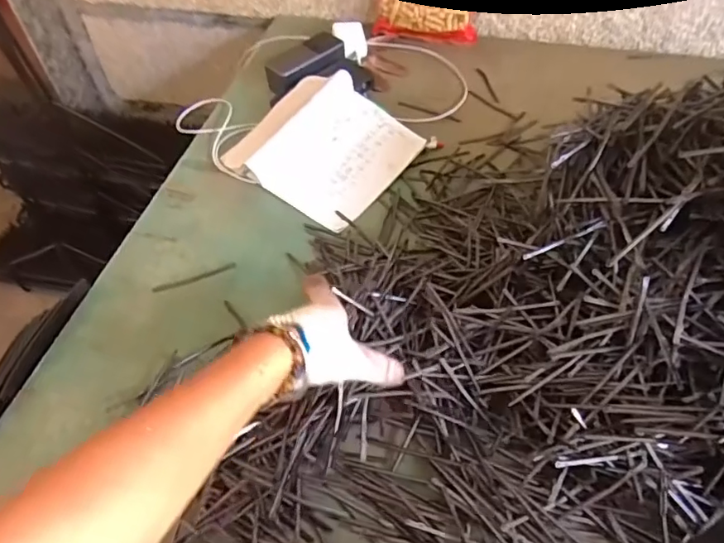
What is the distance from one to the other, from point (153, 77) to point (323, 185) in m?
0.785

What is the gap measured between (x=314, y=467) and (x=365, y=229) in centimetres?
30.1

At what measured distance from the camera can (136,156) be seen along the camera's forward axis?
4.461 feet

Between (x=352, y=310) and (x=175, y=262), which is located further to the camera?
(x=175, y=262)

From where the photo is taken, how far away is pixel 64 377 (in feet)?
1.707

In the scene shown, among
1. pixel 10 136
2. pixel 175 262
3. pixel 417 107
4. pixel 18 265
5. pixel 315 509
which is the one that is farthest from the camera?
pixel 18 265

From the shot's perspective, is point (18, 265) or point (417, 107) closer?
point (417, 107)

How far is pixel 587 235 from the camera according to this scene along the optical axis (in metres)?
0.468

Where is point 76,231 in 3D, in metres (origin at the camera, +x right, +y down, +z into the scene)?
(-0.748, -0.105, 1.370)

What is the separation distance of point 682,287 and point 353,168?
42.2cm

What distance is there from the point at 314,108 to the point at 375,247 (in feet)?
0.785

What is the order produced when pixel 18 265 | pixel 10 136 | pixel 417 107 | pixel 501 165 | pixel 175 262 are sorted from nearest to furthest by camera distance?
pixel 175 262 → pixel 501 165 → pixel 417 107 → pixel 10 136 → pixel 18 265

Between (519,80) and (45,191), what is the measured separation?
3.704ft

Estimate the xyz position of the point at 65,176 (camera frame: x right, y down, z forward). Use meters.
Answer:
(-0.727, -0.233, 1.285)

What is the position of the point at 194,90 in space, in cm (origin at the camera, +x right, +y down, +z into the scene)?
(-40.3, -43.6, 126.2)

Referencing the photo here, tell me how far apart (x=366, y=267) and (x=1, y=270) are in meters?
1.214

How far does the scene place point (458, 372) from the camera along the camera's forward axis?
500 mm

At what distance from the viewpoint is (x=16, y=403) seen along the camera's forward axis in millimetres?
513

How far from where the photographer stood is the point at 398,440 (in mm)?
483

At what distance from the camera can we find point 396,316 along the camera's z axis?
1.729ft

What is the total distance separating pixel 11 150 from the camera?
3.933 feet

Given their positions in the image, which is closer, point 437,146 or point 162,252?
point 162,252

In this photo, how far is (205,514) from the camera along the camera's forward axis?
0.425 m
